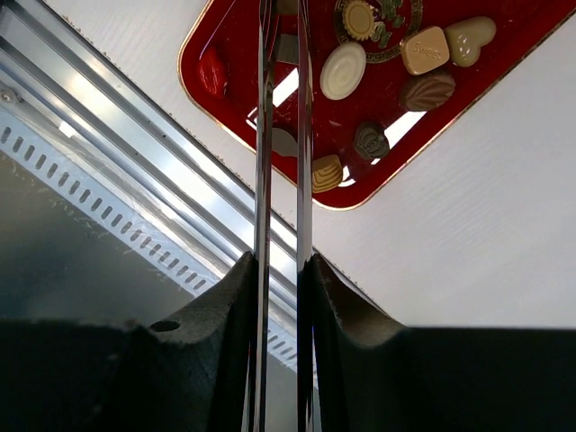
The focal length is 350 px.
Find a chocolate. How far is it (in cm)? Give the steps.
Pixel: (428, 90)
Opposite edges: (422, 75), (432, 109)
Apparent size = sqrt((432 - 422)**2 + (109 - 75)**2) = 35 px
True size ~ 2.2 cm
Distance from the camera = focal length * true size / apparent size = 350 * 2.2 / 35 = 22.0 cm
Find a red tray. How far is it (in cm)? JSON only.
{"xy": [227, 24], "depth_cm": 23.2}
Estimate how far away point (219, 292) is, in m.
0.096
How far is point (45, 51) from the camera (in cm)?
25.6
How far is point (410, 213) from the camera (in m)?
0.290
